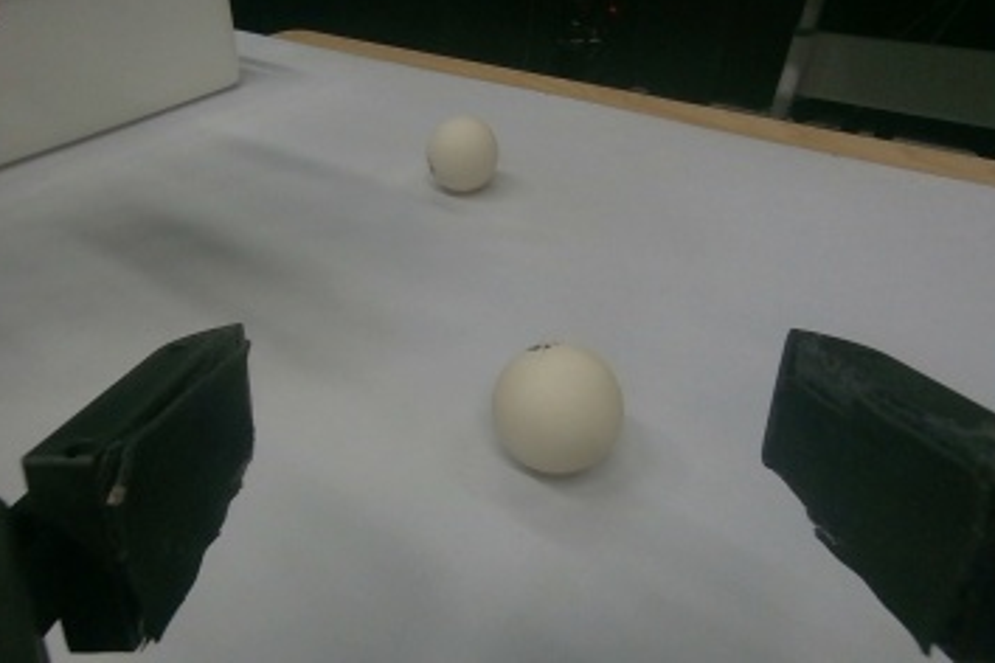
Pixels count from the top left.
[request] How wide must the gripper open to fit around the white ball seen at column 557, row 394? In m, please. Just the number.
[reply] 0.038
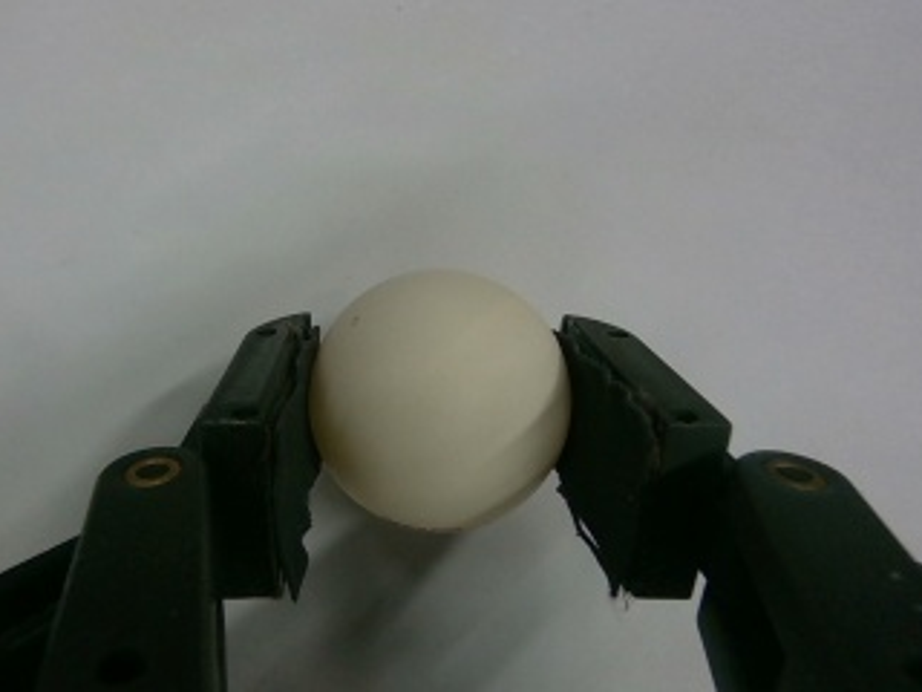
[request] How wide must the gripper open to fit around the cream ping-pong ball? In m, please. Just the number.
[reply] 0.034
